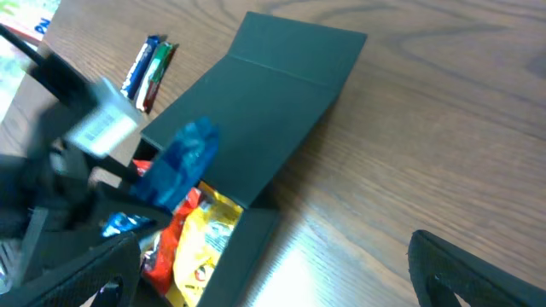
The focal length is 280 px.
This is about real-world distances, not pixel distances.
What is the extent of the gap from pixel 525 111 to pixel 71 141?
1.224ft

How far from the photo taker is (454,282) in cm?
7.0

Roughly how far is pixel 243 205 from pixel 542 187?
0.270m

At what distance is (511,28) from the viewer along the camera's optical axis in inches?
10.75

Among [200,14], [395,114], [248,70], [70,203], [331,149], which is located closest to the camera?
[70,203]

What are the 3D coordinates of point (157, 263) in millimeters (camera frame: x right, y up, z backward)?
(-146, -145, -356)

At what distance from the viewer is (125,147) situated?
50.8cm

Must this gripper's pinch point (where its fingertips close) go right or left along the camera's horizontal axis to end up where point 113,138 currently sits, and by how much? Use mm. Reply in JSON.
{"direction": "left", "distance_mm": 107}

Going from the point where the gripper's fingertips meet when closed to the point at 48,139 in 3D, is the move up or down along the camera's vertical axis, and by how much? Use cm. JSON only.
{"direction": "up", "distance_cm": 4.3}

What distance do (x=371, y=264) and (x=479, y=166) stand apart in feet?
0.468

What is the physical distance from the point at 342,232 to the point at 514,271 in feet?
0.487

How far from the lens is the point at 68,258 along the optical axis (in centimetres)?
18.0

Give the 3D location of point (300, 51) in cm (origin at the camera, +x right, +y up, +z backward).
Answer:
(4.2, 13.8, -38.0)

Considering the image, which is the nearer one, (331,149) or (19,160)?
(19,160)

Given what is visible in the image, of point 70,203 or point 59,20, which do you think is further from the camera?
point 59,20

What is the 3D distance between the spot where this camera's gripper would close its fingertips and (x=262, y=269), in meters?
0.271

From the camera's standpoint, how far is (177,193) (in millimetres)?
239

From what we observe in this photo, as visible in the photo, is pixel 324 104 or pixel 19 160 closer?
pixel 19 160

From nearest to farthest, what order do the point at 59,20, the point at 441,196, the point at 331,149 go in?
1. the point at 441,196
2. the point at 331,149
3. the point at 59,20

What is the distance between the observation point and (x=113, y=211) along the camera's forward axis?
0.192 m

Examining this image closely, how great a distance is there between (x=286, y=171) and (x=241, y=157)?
0.214 feet

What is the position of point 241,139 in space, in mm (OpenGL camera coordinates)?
(-35, 15, -338)

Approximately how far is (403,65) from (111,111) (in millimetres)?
297

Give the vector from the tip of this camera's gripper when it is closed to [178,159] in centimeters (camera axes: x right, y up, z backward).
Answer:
(-8.0, 2.9, -14.6)

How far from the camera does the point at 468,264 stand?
69mm

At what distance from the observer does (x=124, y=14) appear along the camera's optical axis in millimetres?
610

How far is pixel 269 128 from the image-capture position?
34.0 cm
